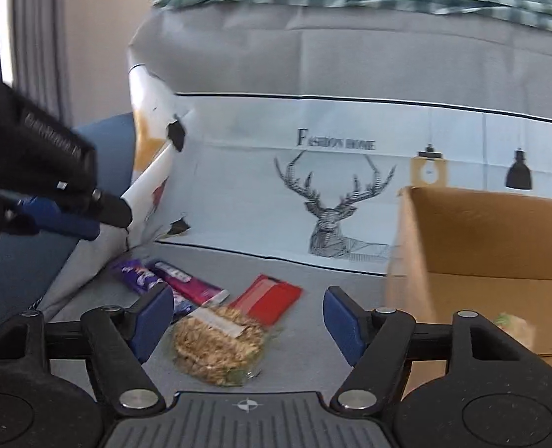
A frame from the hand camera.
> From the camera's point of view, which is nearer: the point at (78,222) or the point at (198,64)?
The point at (78,222).
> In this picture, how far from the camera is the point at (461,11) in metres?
0.500 m.
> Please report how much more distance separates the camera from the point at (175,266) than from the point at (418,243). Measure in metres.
0.199 m.
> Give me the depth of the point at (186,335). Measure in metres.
0.314 m.
